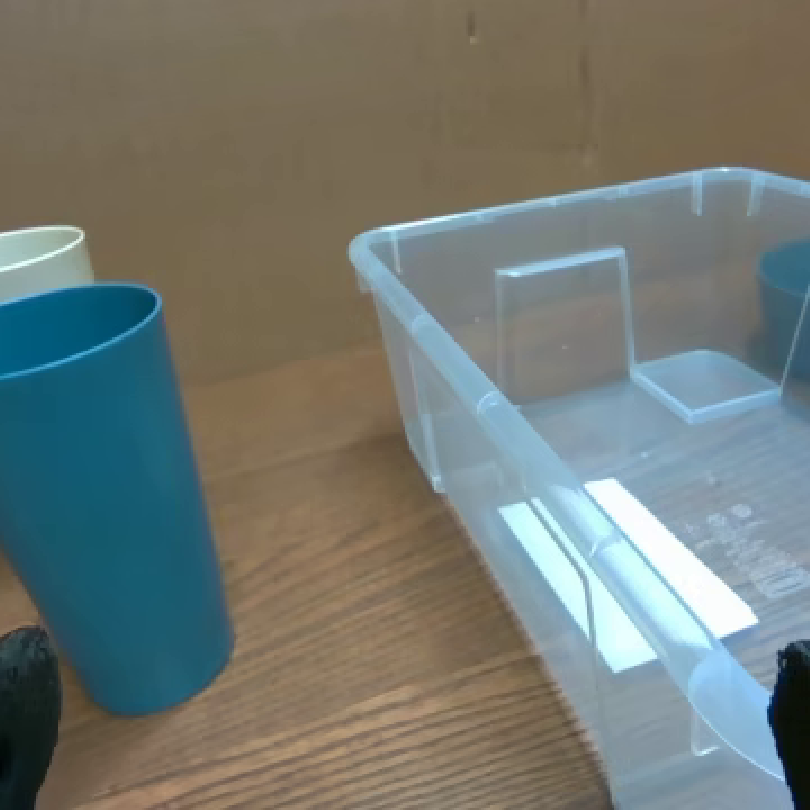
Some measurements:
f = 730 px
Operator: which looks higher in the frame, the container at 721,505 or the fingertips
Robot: The container at 721,505.
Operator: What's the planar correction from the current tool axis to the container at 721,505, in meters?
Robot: Right: 0.16 meters, down: 0.15 meters.
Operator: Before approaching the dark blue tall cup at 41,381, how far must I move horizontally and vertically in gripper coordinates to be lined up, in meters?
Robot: Left: 0.12 meters, down: 0.02 meters.
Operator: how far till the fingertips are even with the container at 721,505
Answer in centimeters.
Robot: 26 centimeters.
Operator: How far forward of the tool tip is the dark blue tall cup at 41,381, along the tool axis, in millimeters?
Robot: 138 millimeters.
